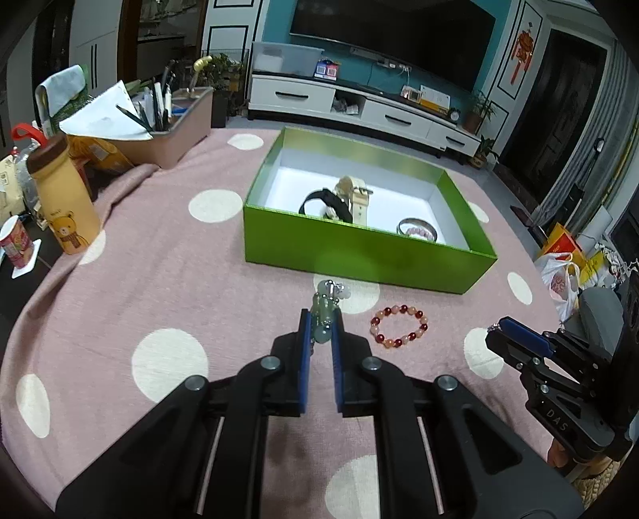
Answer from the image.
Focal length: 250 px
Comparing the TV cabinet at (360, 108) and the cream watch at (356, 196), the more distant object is the TV cabinet.
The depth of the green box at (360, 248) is 225 mm.
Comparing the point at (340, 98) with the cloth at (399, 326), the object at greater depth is the point at (340, 98).
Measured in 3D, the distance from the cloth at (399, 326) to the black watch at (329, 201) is 146 mm.
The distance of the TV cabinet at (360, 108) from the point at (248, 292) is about 1867 mm.
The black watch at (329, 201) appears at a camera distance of 237 mm.
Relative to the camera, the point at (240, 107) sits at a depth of 1595 mm.
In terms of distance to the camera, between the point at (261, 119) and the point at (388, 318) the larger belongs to the point at (261, 119).
